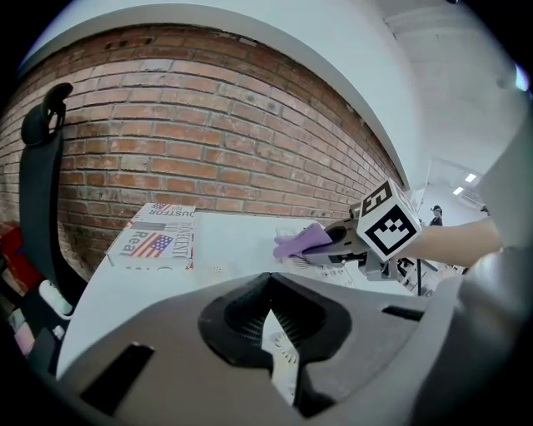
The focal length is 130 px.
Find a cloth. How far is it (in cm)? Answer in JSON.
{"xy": [300, 242], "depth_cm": 22.9}
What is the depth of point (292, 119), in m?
0.450
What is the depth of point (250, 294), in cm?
7.1
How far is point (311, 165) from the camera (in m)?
0.582
